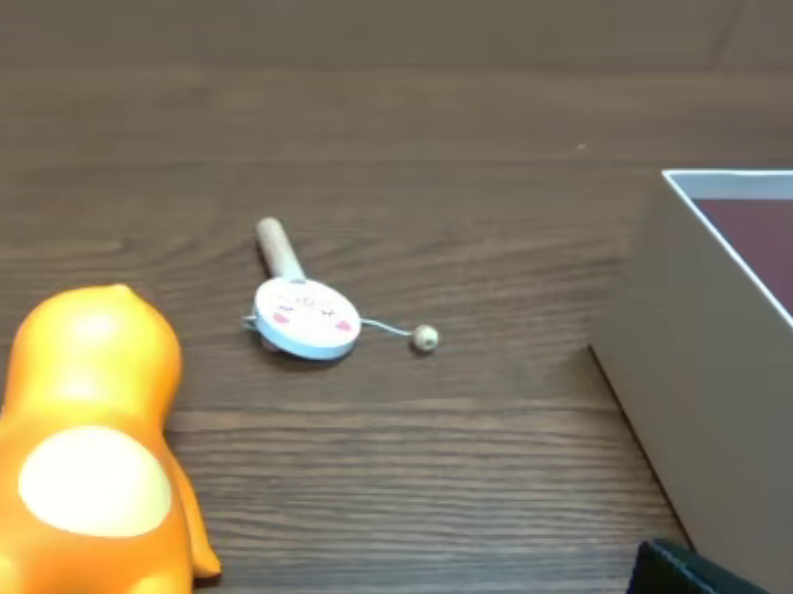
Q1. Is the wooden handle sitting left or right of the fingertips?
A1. left

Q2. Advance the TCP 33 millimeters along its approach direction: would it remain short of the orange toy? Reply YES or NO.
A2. YES

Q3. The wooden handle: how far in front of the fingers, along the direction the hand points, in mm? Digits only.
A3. 245

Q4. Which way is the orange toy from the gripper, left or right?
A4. left

